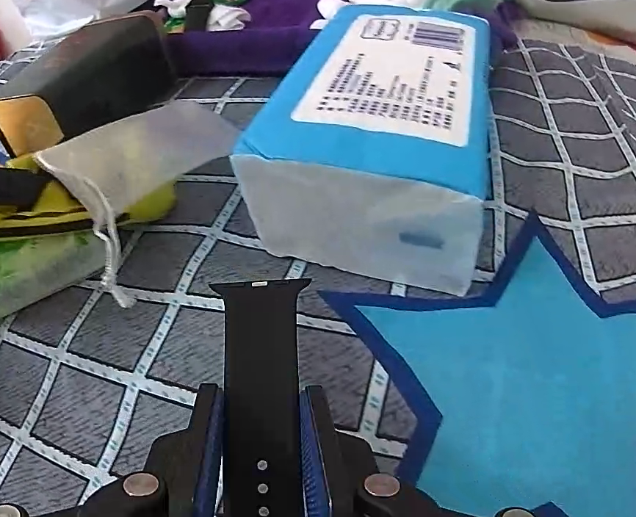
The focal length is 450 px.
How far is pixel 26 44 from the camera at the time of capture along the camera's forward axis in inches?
27.14

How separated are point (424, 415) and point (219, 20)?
1.176 feet

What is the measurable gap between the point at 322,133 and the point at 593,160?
16.8cm

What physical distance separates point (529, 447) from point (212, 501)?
0.104 m

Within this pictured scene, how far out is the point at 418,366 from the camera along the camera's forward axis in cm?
15.2

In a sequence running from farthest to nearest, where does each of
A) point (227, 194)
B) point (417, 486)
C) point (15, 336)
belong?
point (227, 194) → point (15, 336) → point (417, 486)

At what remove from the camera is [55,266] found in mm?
182

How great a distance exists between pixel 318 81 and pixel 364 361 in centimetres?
11.2

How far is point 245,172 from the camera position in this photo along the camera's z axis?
15.9 cm

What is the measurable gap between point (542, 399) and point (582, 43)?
36.4 centimetres

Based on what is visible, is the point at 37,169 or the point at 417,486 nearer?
the point at 417,486

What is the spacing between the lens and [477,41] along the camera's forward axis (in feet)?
0.650

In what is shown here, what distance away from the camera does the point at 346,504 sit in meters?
0.073

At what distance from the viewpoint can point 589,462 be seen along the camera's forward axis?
0.119 m

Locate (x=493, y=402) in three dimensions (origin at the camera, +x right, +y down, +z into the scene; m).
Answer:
(0.061, 0.047, 0.140)

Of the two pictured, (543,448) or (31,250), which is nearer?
(543,448)

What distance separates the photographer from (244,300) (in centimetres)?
13.5

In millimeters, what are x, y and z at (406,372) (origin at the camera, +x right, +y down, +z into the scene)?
(31, 39, 151)

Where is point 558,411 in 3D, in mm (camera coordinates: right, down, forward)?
(84, 50, 133)

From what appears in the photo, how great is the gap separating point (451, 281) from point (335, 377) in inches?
2.24

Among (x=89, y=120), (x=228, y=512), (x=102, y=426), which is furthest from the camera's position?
(x=89, y=120)

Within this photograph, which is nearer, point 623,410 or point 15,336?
point 623,410

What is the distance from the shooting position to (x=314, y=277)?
0.183 metres
